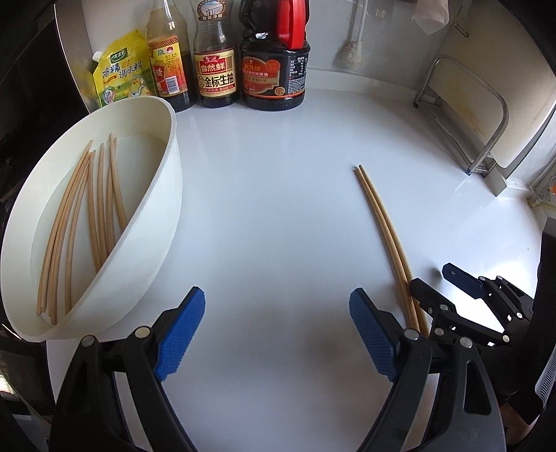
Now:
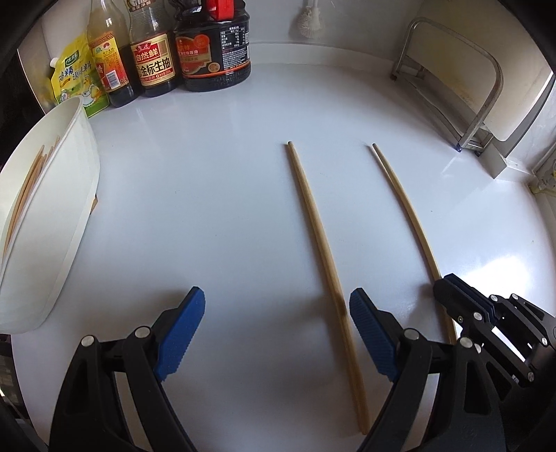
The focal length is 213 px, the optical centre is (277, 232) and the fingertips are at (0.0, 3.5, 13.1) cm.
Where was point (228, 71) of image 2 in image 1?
[290, 96]
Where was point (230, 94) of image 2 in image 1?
[285, 116]
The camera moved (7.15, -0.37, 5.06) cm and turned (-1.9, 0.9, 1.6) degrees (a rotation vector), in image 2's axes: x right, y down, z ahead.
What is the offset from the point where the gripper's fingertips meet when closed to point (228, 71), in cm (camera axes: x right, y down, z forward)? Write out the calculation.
Match in image 1: (290, 96)
Lens distortion: too large to triangulate
Depth ≈ 21.0 cm
Right of the camera ≈ -6.2 cm
Down from the camera ≈ -20.6 cm
Offset = (right, down, depth) - fingertips = (-6.2, -20.6, 21.0) - (0.0, 3.5, 13.1) = (-6.2, -24.1, 7.9) cm
If I closed now, would that point be between the fingertips? no
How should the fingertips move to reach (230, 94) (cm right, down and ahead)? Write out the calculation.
Match in image 1: (285, 116)
Lens distortion: too large to triangulate
Depth ≈ 22.3 cm
Right of the camera ≈ -6.0 cm
Down from the camera ≈ -17.4 cm
Offset = (right, down, depth) - fingertips = (-6.0, -17.4, 22.3) - (0.0, 3.5, 13.1) = (-6.0, -20.9, 9.2) cm
If I closed now, would that point be between the fingertips? no
